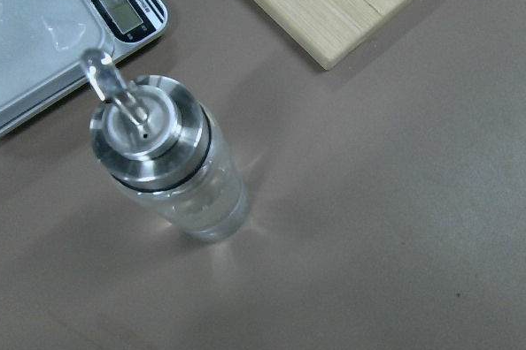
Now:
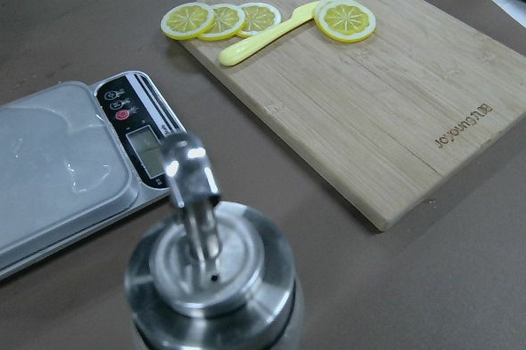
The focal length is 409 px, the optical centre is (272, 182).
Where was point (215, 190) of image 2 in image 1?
moved
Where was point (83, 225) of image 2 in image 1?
[72, 79]
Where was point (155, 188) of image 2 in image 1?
[127, 43]
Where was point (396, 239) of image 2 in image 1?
[338, 76]
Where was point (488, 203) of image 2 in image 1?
[422, 39]
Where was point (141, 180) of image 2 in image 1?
[114, 36]
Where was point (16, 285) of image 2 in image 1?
[29, 132]
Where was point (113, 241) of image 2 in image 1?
hidden
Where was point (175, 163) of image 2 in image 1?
moved
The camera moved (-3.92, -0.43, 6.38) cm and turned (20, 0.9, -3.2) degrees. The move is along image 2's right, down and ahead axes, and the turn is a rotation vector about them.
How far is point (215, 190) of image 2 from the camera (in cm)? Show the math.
Match in image 1: it moved, so can't triangulate
Depth: about 11.9 cm
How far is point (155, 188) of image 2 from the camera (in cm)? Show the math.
Match in image 1: (127, 43)
Lens distortion: small
Without the rotation = (127, 43) rotated by (-20, -0.9, 3.2) degrees = (132, 183)
Parallax in x = 132 - 155 = -23 px
Pixels from centre = 132 - 272 = -140 px
Depth = (focal length * move right - pixels from centre * move ahead) / parallax = (409 * (-3.92) - (-140) * 6.38) / (-23) = (-1603.28 - (-893.2)) / (-23) = -710.08 / (-23) = 30.9 cm
